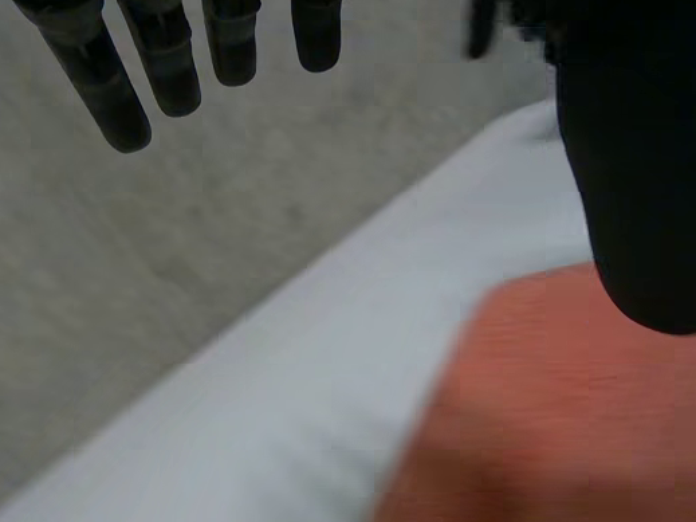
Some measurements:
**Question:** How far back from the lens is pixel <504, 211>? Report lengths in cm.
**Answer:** around 52.0 cm

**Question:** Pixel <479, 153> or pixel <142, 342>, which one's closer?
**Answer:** pixel <142, 342>

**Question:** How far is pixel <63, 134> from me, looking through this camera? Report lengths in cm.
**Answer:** around 59.1 cm

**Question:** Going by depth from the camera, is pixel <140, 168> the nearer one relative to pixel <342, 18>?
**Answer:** yes

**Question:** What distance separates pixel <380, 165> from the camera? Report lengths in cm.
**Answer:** around 80.6 cm

